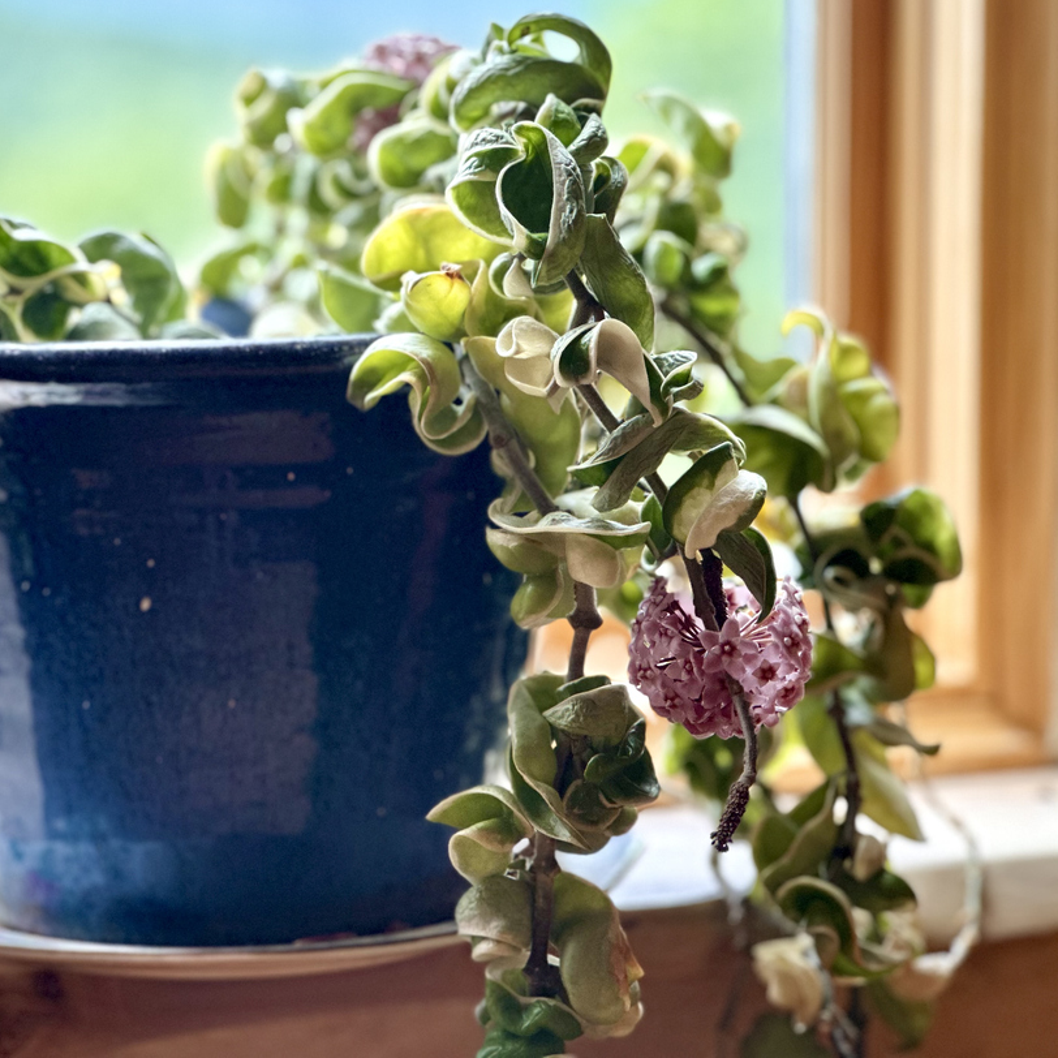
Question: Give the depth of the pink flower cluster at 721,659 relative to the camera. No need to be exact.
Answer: 51 cm

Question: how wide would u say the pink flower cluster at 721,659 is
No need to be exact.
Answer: 4 cm

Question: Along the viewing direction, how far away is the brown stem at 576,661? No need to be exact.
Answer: 56 cm

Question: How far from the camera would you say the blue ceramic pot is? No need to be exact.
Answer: 61 cm

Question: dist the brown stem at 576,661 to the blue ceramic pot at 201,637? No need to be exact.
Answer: 12 cm

